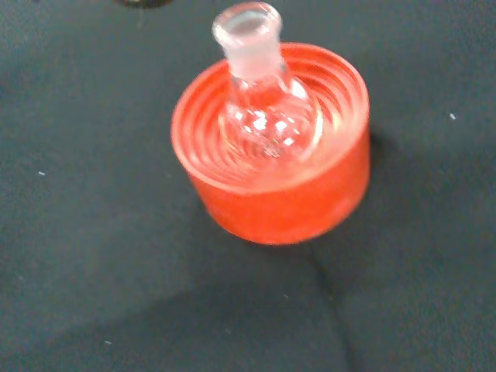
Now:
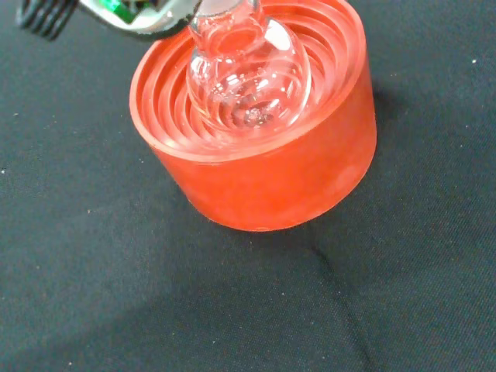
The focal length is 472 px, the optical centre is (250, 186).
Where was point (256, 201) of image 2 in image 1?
[269, 220]
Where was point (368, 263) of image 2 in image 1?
[355, 276]
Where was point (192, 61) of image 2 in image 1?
[227, 105]
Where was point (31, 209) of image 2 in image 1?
[71, 211]
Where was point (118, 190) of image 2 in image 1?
[149, 200]
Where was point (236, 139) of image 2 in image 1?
[256, 169]
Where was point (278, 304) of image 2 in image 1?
[281, 304]
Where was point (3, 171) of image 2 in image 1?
[42, 173]
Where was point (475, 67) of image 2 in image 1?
[453, 122]
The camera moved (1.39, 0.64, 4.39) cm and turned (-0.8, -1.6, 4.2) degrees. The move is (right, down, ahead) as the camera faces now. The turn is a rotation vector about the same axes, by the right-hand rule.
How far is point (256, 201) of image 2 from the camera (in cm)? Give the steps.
Same point in image 1: (269, 220)
Lens distortion: small
Without the rotation = (269, 220) rotated by (0.8, 1.6, -4.2) degrees = (284, 211)
Shift in x = 284 - 256 = 28 px
Pixels from centre = 284 - 250 = 34 px
Depth = (focal length · move right - pixels from centre · move ahead) / shift = (472 · 1.39 - 34 · 4.39) / 28 = (656.08 - 149.26) / 28 = 506.82 / 28 = 18.1 cm
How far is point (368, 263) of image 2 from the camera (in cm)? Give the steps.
Same point in image 1: (355, 276)
Lens distortion: small
Without the rotation = (355, 276) rotated by (0.8, 1.6, -4.2) degrees = (375, 261)
Shift in x = 375 - 368 = 7 px, too small to triangulate
Depth by eye ≈ 17.6 cm
